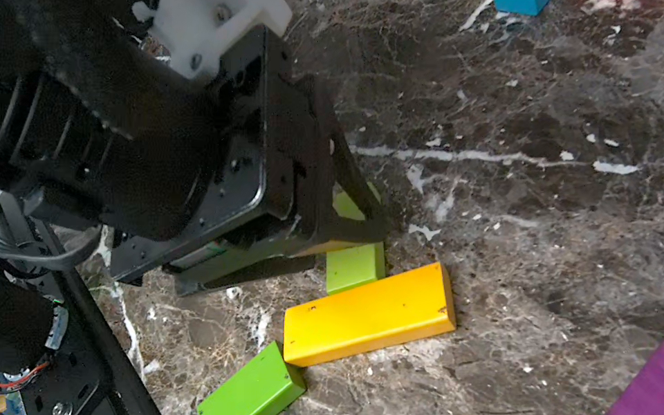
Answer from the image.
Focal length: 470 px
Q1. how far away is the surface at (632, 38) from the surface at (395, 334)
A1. In the real scene, the surface at (395, 334) and the surface at (632, 38) are separated by 7.3 in, point to point.

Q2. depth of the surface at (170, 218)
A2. The range from the camera to the surface at (170, 218) is 6.5 in.

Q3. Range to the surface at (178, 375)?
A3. The surface at (178, 375) lies at roughly 11.5 in from the camera.

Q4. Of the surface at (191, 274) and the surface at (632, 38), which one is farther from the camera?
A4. Between the surface at (632, 38) and the surface at (191, 274), the object deeper in the scene is the surface at (632, 38).

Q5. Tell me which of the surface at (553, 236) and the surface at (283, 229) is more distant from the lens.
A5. Of the surface at (553, 236) and the surface at (283, 229), the one with the larger depth is the surface at (553, 236).

